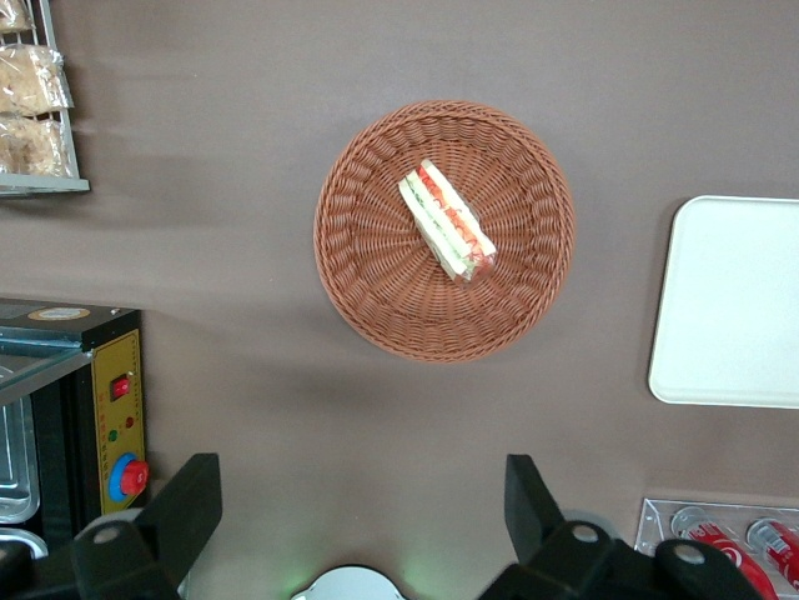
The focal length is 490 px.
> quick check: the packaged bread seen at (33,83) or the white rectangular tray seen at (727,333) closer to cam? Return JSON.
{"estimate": "packaged bread"}
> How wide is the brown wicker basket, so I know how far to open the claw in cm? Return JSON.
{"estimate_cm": 28.9}
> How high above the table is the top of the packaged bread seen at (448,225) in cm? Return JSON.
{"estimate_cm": 13.0}
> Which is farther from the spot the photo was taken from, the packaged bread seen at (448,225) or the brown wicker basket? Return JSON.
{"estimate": "brown wicker basket"}
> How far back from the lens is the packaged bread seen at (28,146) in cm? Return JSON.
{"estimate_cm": 54.1}
